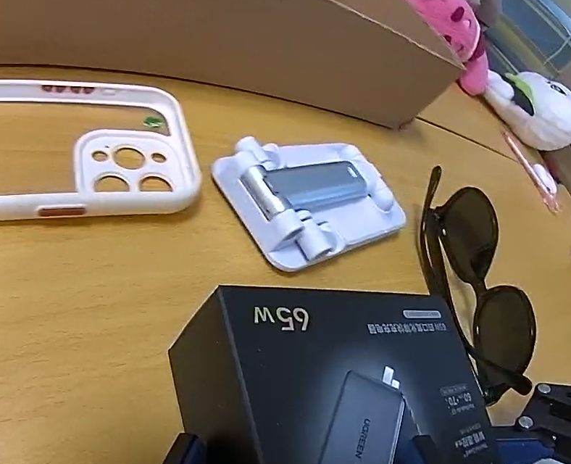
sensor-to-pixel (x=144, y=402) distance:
13 cm.
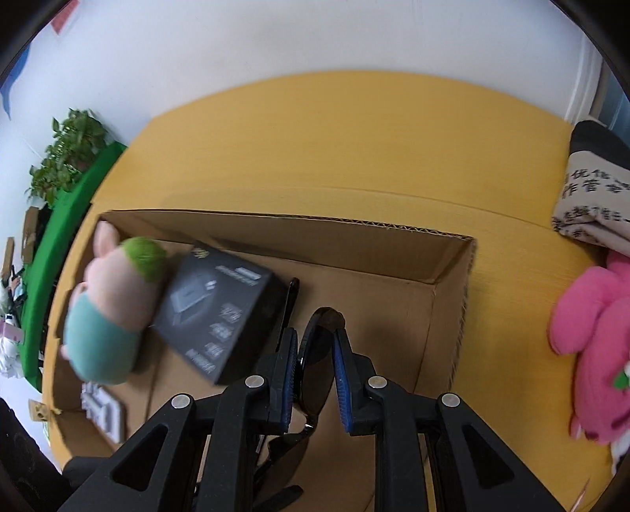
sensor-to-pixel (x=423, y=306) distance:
18 cm.
